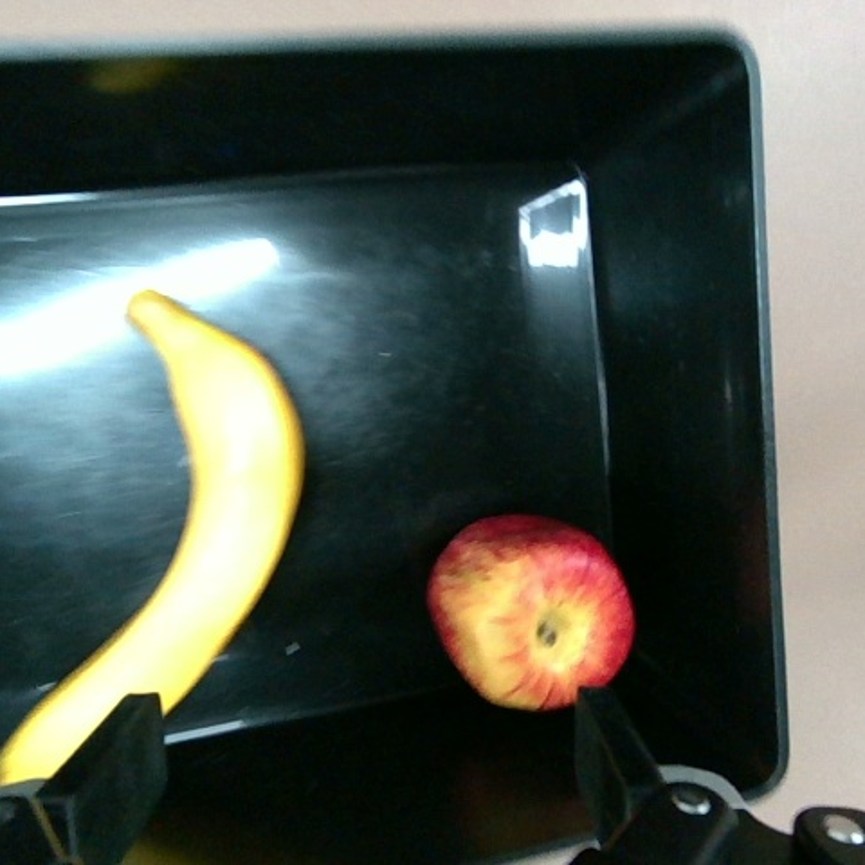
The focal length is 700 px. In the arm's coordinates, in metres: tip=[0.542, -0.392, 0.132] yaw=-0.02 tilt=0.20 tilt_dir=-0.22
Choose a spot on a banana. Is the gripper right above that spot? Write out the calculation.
Banana: pixel (238, 418)
Going straight down, the gripper lands at: (332, 552)
Error right in the picture ~ -0.033 m
Error up in the picture ~ 0.059 m
Picture right, in the arm's axes = (cos(yaw), sin(yaw)) = (cos(-0.02), sin(-0.02)) = (1.000, -0.020)
Picture up, in the arm's axes = (-sin(yaw), cos(yaw)) = (0.020, 1.000)
Move = error right * picture right + error up * picture up = -0.033 * (1.000, -0.020) + 0.059 * (0.020, 1.000) = (-0.032, 0.060) m
Goal = tip + move = (0.542, -0.392) + (-0.032, 0.060) = (0.510, -0.332) m
Distance to move = sqrt((-0.032)**2 + 0.060**2) = 0.068 m
Lined up (within 0.02 m)? 0.068 >= 0.02, so no
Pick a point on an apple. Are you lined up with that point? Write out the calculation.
Apple: pixel (530, 608)
Going straight down, the gripper lands at: (332, 552)
Error right in the picture ~ 0.062 m
Error up in the picture ~ -0.006 m
Picture right, in the arm's axes = (cos(yaw), sin(yaw)) = (cos(-0.02), sin(-0.02)) = (1.000, -0.020)
Picture up, in the arm's axes = (-sin(yaw), cos(yaw)) = (0.020, 1.000)
Move = error right * picture right + error up * picture up = 0.062 * (1.000, -0.020) + (-0.006) * (0.020, 1.000) = (0.062, -0.007) m
Goal = tip + move = (0.542, -0.392) + (0.062, -0.007) = (0.604, -0.399) m
Distance to move = sqrt(0.062**2 + (-0.007)**2) = 0.062 m
Lined up (within 0.02 m)? 0.062 >= 0.02, so no
